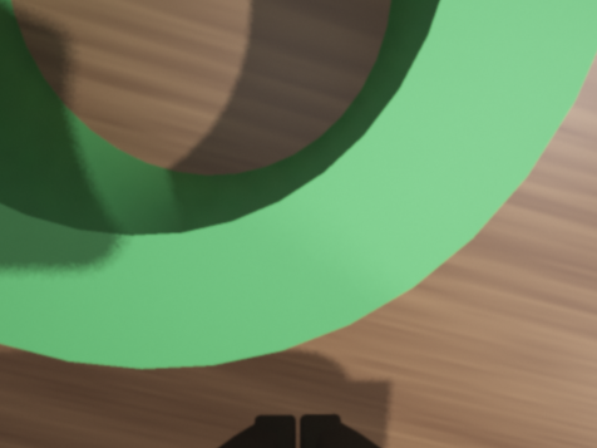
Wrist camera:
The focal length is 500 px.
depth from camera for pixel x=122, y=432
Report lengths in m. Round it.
0.13
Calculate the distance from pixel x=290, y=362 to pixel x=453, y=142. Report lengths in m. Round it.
0.08
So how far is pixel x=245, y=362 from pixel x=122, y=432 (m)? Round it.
0.04
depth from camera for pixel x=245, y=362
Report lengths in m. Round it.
0.12
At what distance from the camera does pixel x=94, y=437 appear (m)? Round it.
0.13
